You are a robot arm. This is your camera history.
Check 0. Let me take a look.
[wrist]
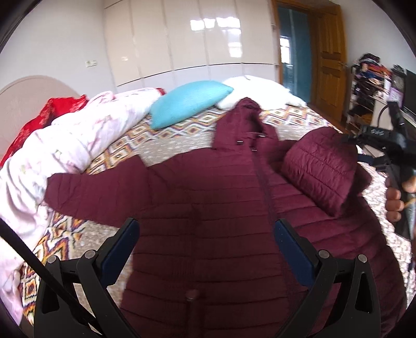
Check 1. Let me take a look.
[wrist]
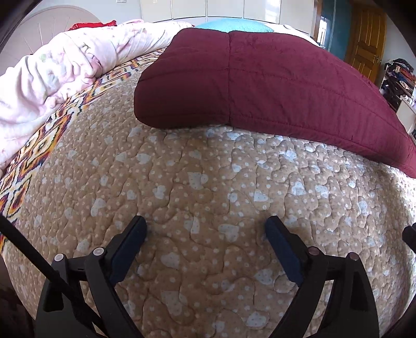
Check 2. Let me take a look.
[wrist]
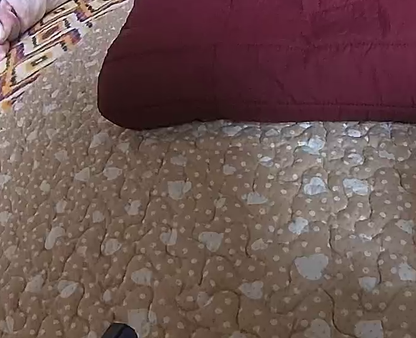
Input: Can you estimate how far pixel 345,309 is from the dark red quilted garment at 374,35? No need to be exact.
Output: 17 cm.
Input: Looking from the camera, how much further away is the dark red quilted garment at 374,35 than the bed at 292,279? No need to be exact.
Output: 3 cm.
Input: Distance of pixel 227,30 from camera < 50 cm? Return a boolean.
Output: True
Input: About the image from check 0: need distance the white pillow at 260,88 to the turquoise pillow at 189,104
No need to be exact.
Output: 36 cm.
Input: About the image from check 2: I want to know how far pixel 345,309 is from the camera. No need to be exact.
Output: 17 cm.
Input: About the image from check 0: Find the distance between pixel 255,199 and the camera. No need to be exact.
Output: 30 cm.
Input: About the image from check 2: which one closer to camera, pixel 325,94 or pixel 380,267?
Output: Pixel 380,267.
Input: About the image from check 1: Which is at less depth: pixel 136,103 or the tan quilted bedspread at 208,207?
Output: The tan quilted bedspread at 208,207.
